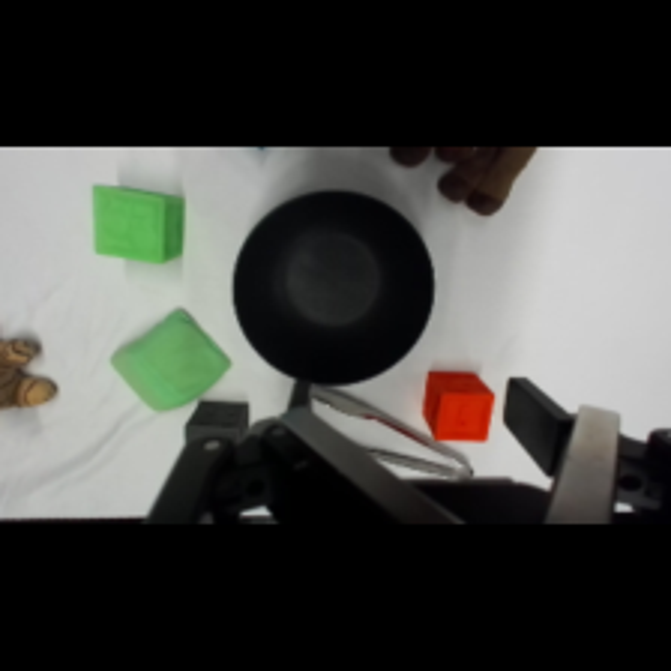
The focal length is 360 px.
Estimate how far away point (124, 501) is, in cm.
44.9
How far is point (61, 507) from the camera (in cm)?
44.7
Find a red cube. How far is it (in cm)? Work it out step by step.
Location: (456, 405)
Edge pixels: (425, 404), (491, 409)
Size in pixels = √((491 - 425)² + (409 - 404)²) = 66 px
True size ≈ 6.4 cm
Distance = focal length × true size / size in pixels = 360 × 6.4 / 66 = 34.9 cm
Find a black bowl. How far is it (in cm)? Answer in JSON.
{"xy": [334, 289], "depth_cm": 37.3}
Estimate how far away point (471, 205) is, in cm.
33.9
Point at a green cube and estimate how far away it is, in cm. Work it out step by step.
Location: (130, 226)
Edge pixels: (132, 260), (141, 191)
Size in pixels = √((141 - 132)² + (260 - 191)²) = 70 px
True size ≈ 5.7 cm
Distance = focal length × true size / size in pixels = 360 × 5.7 / 70 = 29.3 cm
